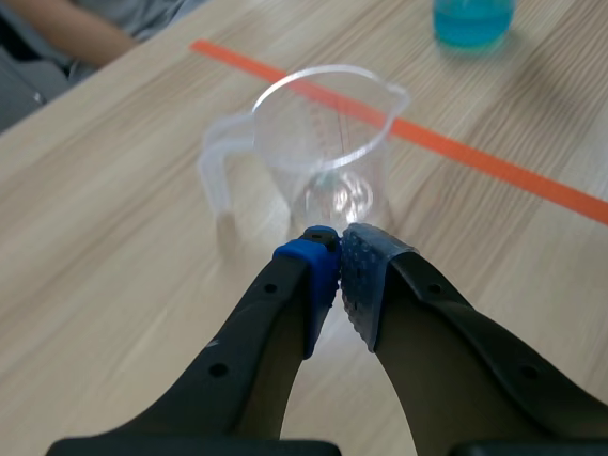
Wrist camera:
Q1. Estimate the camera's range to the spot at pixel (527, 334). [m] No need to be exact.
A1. 0.25

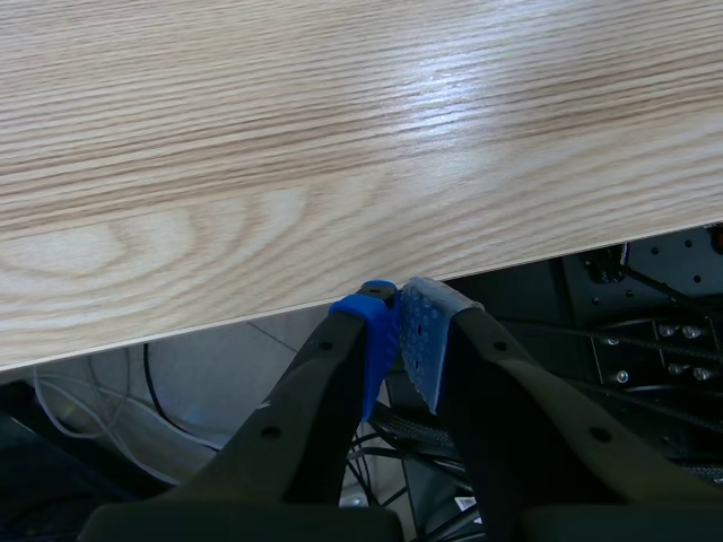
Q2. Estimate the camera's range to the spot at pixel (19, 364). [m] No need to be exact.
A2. 0.12

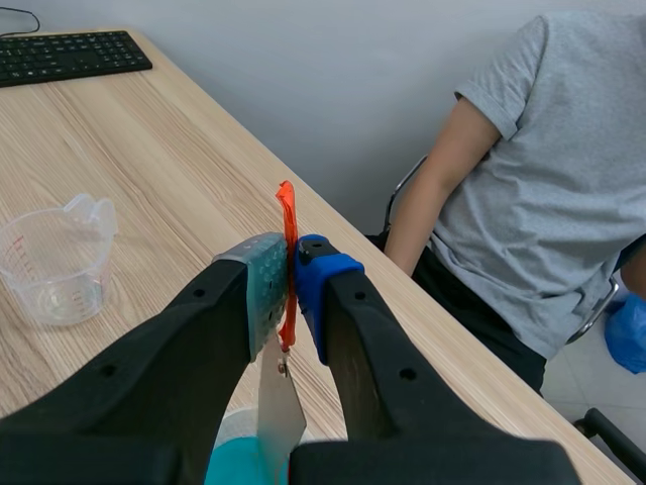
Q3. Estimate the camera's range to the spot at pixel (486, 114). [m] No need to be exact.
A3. 0.70

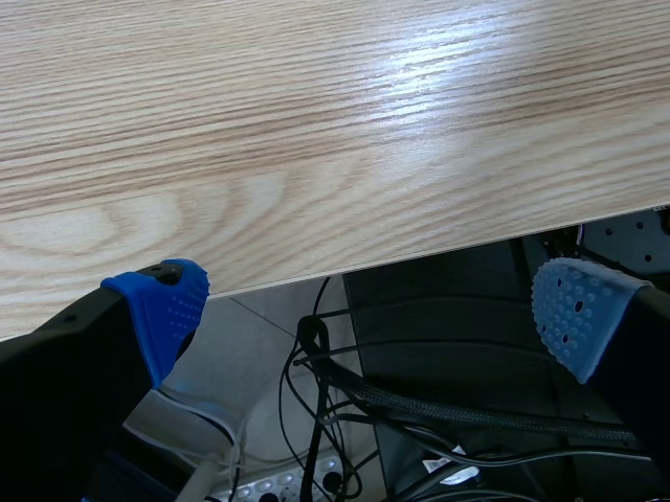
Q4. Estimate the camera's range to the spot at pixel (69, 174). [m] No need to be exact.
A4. 0.13

